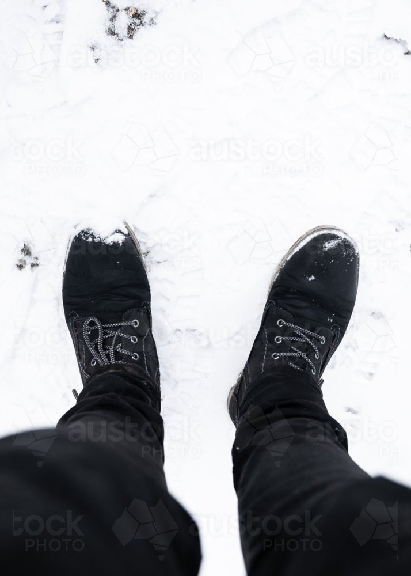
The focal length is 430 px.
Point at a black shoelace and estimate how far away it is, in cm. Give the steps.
Position in the image: (104, 334)
Edge pixels: (83, 334), (138, 355)
Span in the image = √((138 - 83)² + (355 - 334)²) = 59 px
Real span ≈ 7.0 cm
Distance from the camera = focal length · real span / span in the image = 430 · 7.0 / 59 = 51.0 cm
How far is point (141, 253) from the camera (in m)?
0.535
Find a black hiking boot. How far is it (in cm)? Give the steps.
Position in the image: (303, 309)
Edge pixels: (236, 424), (345, 232)
Span in the image = √((345 - 236)² + (424 - 232)²) = 221 px
Real span ≈ 27.1 cm
Distance from the camera = focal length · real span / span in the image = 430 · 27.1 / 221 = 52.7 cm
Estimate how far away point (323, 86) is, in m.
0.506
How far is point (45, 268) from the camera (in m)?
0.544
